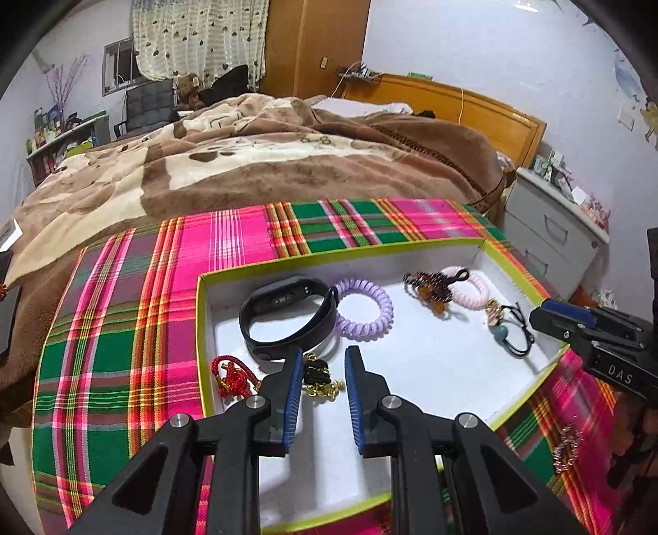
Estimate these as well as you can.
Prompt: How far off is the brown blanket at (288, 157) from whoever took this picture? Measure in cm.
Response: 57.3 centimeters

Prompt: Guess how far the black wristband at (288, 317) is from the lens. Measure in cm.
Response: 17.6 centimeters

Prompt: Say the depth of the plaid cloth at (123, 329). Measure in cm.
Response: 14.5 centimeters

